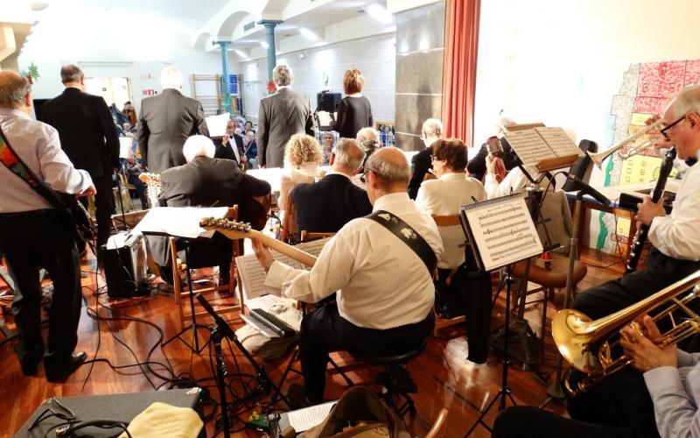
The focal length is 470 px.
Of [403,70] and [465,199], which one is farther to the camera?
[403,70]

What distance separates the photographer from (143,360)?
2.72 m

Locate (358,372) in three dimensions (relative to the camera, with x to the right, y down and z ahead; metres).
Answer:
(0.05, 0.85, 2.58)

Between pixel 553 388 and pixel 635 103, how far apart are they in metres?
2.63

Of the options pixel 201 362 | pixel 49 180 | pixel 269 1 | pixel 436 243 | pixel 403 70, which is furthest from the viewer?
pixel 269 1

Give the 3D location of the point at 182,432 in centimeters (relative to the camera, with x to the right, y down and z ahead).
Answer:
(-51, 65, 144)

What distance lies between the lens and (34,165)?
224 centimetres

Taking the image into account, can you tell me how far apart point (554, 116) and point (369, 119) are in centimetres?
182

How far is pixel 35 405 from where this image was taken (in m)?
2.34

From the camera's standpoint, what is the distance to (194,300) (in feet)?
11.4

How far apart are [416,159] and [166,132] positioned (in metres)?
2.12

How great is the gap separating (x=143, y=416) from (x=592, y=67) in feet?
13.9

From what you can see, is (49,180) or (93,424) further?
(49,180)

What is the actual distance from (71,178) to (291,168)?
1.43 meters

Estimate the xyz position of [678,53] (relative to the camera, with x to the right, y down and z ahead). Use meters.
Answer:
(2.42, -1.22, 3.45)

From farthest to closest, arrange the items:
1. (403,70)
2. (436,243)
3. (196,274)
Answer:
(403,70), (196,274), (436,243)

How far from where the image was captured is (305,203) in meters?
2.60

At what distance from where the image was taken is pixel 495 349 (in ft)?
8.89

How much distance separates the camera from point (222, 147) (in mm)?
5137

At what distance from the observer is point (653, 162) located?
3797 millimetres

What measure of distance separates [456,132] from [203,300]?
4.26 metres

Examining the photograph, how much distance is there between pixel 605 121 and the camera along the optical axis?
4027 millimetres

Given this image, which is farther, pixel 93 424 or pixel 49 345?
pixel 49 345
